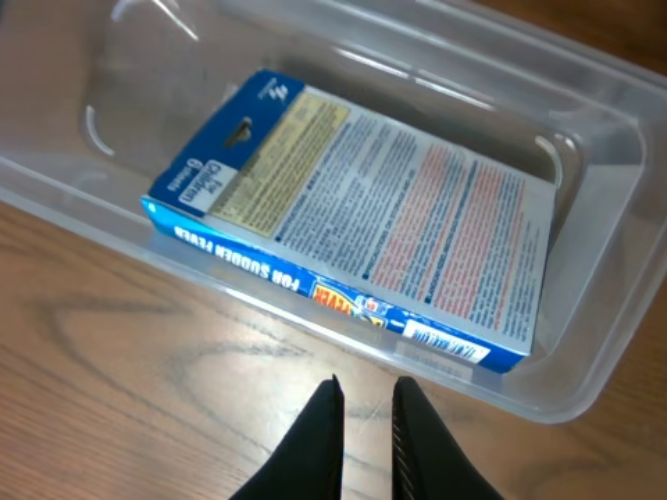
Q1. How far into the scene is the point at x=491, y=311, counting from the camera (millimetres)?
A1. approx. 180 mm

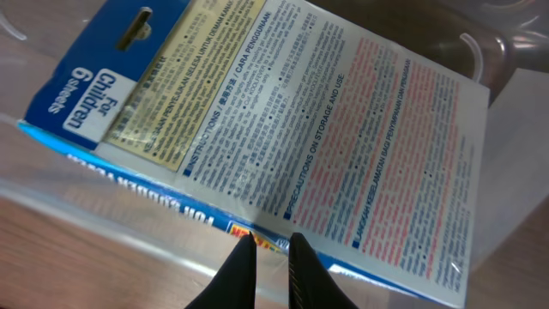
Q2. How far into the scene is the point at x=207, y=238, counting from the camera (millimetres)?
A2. approx. 220 mm

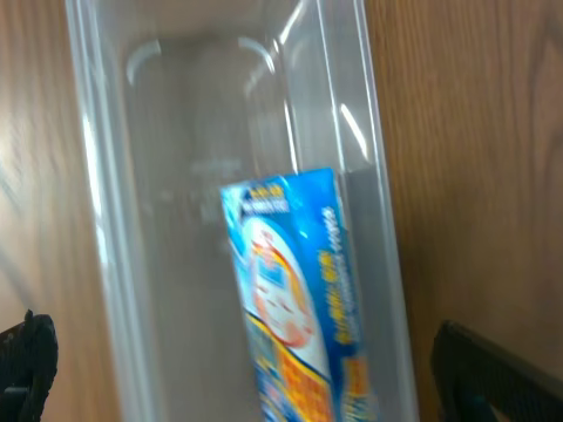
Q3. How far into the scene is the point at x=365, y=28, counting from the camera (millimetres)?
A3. approx. 290 mm

